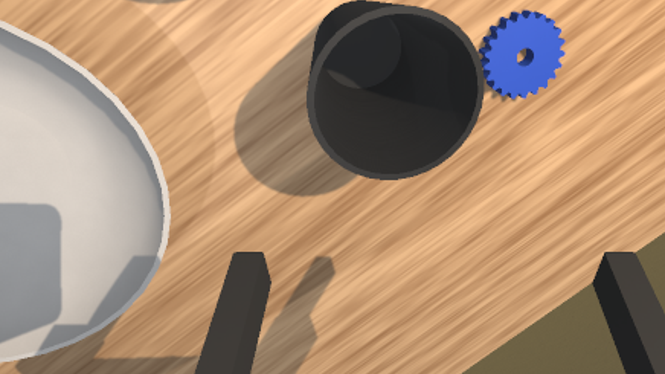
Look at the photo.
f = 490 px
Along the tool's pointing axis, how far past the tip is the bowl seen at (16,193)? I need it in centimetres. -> Still 10.8 centimetres.
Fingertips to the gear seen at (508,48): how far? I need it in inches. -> About 7.6 inches from the gear seen at (508,48).
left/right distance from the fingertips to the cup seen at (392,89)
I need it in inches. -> 0.5 inches to the left, approximately.
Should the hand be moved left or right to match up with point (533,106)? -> I'd say right.
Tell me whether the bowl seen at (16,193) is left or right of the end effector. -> For the bowl seen at (16,193), it's left.
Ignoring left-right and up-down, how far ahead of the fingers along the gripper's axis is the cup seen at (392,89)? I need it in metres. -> Roughly 0.153 metres.
